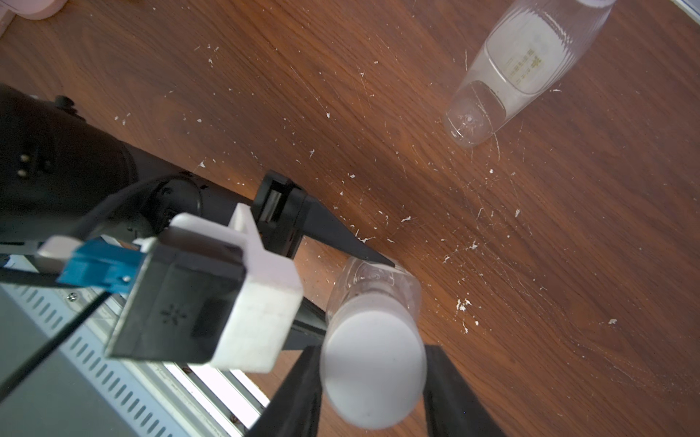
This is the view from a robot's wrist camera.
Prompt: Range to the surface at (394, 20)? (Unit: m)
Response: The depth is 0.335 meters.

Prompt: Range to the white bottle cap at (373, 363)? (Unit: m)
Response: The depth is 0.084 meters.

Prompt: Range to the surface at (543, 132)? (Unit: m)
Response: The depth is 0.324 meters.

Prompt: Range to the surface at (216, 102)? (Unit: m)
Response: The depth is 0.318 meters.

Prompt: Range to the surface at (596, 28)? (Unit: m)
Response: The depth is 0.154 meters.

